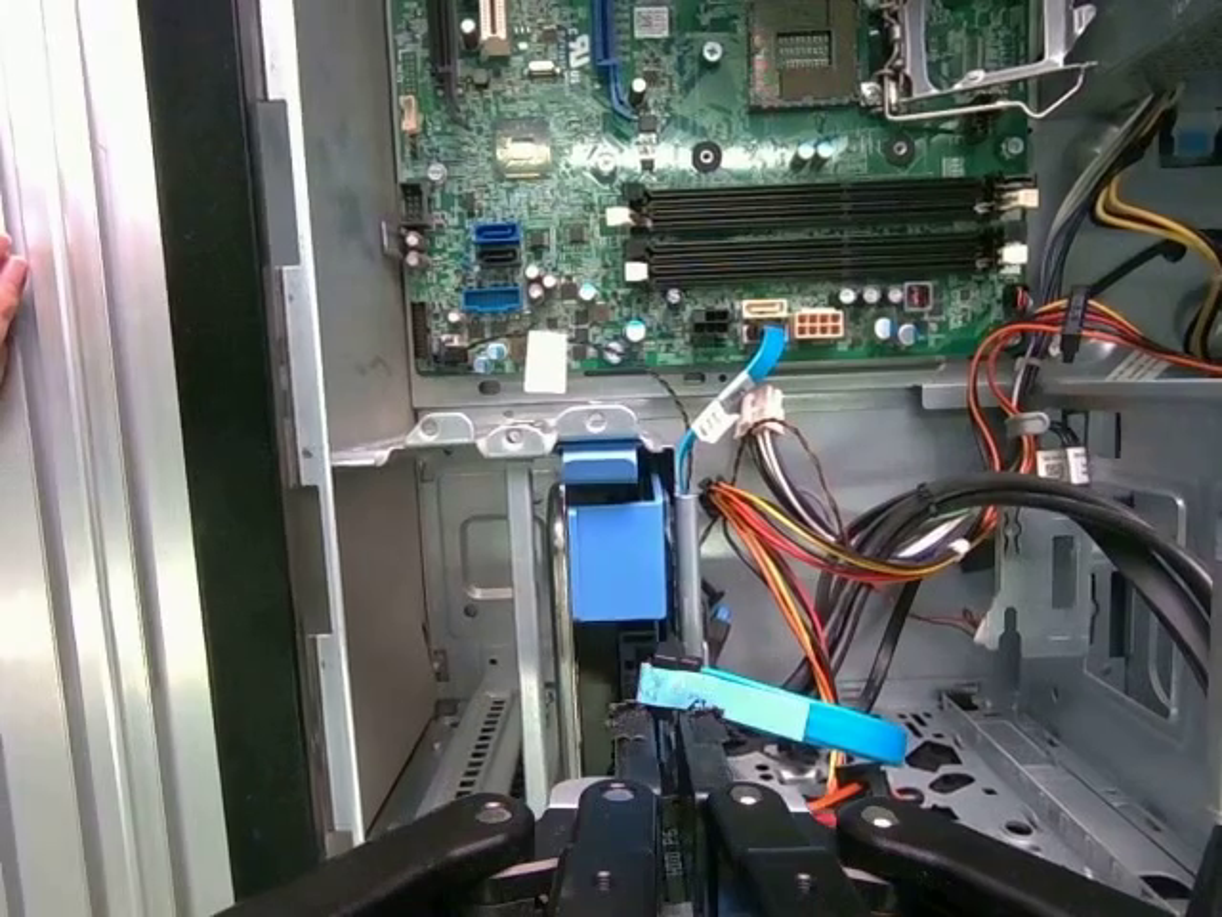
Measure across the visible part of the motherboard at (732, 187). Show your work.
Physical size ≈ 24.4 cm
Opposite edges: (401, 187), (1028, 187)
Apparent size = 1028 − 401 = 627 px
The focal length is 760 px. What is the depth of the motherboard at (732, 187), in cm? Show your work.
Distance from the camera = focal length × physical size ÷ apparent size = 760 × 24.4 ÷ 627 = 29.6 cm
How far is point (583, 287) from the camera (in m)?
0.304
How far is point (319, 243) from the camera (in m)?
0.224
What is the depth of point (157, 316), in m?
0.330
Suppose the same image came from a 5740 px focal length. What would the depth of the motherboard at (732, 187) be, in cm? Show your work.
Distance from the camera = focal length × physical size ÷ apparent size = 5740 × 24.4 ÷ 627 = 223.4 cm
